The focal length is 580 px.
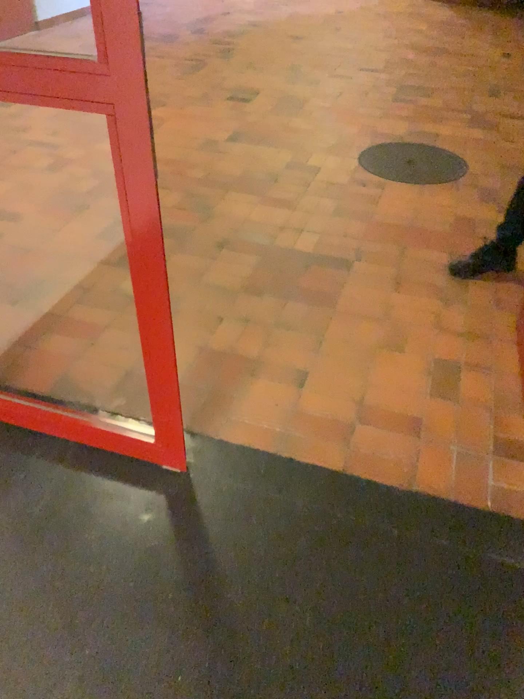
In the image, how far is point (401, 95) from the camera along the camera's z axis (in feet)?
15.6

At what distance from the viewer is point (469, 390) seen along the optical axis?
2.01 meters

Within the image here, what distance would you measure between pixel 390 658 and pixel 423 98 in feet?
14.6

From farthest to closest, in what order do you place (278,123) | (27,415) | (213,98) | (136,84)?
(213,98)
(278,123)
(27,415)
(136,84)

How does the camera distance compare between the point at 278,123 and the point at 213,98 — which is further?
the point at 213,98

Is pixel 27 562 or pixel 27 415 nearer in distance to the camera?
pixel 27 562

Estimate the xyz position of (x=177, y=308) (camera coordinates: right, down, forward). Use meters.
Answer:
(-0.34, -0.13, 2.35)

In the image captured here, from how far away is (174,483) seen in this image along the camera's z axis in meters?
1.69

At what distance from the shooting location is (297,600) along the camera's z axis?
4.63 ft

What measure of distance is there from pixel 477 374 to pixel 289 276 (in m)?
0.91

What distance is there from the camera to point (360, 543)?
1533 millimetres

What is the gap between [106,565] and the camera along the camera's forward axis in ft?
4.86

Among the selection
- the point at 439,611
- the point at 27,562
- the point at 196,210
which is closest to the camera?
the point at 439,611

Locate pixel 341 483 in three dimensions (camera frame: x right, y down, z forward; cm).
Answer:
(23, 41, 169)

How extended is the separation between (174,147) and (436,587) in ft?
10.5

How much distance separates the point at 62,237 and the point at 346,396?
1.27 m

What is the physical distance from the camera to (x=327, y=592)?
143 cm

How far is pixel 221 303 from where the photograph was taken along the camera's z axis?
2.39m

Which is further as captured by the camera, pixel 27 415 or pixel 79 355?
pixel 79 355

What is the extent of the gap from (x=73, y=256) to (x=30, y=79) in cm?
136

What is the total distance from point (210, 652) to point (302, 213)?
2257 mm

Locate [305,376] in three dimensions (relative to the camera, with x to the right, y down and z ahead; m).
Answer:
(0.16, 0.12, 2.05)

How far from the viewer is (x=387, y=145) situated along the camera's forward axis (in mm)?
3912
